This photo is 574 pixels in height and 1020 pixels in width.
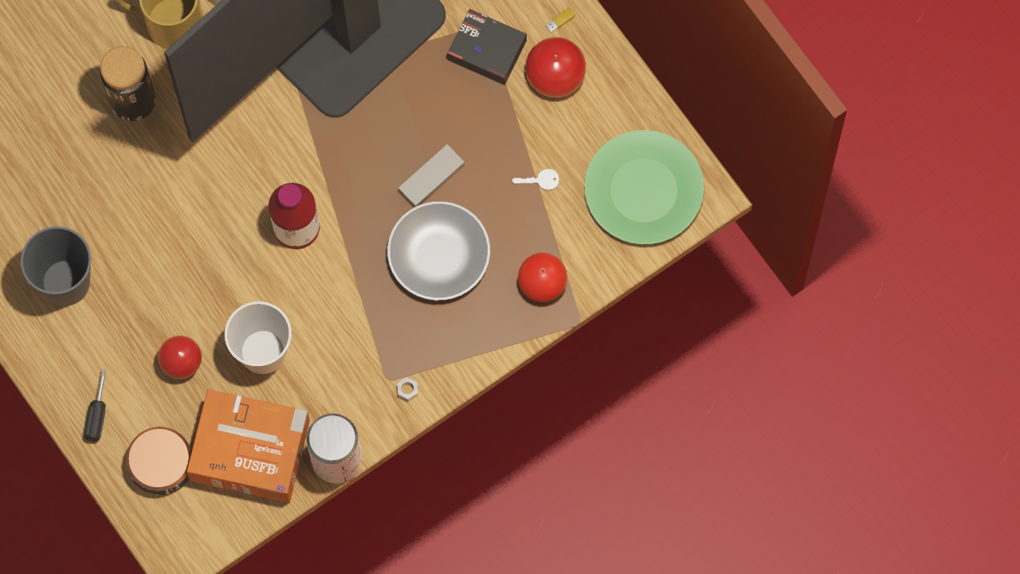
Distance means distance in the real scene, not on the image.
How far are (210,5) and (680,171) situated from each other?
670 millimetres

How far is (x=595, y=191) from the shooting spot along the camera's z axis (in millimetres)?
5099

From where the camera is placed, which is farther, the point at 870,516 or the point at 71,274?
the point at 870,516

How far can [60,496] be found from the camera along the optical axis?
5693mm

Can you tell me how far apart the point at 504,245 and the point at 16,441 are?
0.995 m

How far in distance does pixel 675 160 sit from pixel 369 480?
852 millimetres

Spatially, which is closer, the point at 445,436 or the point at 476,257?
the point at 476,257

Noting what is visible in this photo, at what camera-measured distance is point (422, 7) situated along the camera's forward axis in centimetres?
517.2

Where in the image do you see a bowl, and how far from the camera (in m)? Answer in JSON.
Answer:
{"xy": [438, 250], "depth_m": 5.088}

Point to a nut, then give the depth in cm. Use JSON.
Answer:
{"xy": [405, 383], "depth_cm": 503.6}

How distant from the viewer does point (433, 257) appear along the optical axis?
16.684ft

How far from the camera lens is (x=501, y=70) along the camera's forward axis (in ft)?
16.822

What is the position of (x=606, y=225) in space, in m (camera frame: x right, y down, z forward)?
(0.126, -0.081, 5.083)

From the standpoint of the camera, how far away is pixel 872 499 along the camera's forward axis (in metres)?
5.682

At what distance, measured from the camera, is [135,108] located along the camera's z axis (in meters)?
5.090

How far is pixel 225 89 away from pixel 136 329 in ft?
1.159

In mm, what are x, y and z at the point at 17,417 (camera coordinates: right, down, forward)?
(-729, 193, 5726)

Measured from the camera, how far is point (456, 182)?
5117mm
